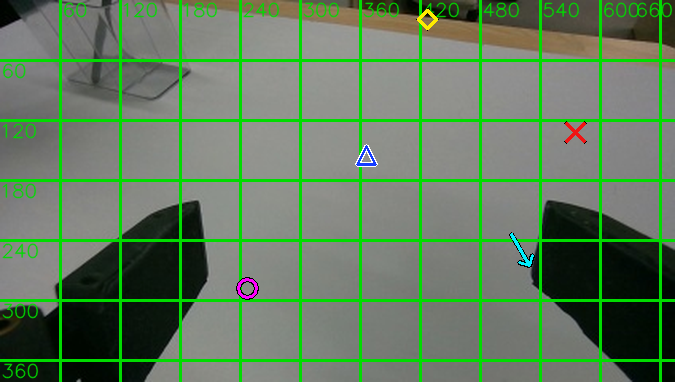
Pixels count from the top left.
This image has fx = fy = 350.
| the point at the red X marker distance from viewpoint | 267 mm |
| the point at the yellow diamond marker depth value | 451 mm |
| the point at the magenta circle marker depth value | 199 mm |
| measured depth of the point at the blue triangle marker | 265 mm |
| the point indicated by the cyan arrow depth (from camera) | 198 mm |
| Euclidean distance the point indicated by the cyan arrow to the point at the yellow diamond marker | 367 mm |
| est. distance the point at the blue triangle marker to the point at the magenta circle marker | 130 mm |
